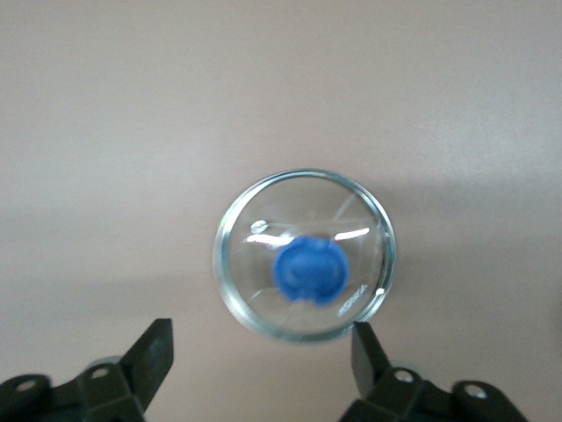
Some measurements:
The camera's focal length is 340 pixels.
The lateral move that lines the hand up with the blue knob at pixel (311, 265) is 3.3 cm right.
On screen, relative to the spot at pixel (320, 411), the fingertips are higher.
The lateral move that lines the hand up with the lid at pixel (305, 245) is 2.8 cm right.
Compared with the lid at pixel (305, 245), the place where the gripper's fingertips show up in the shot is lower.
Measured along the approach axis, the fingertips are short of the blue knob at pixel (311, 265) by 11.7 cm.
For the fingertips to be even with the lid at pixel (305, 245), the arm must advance 12.0 cm.
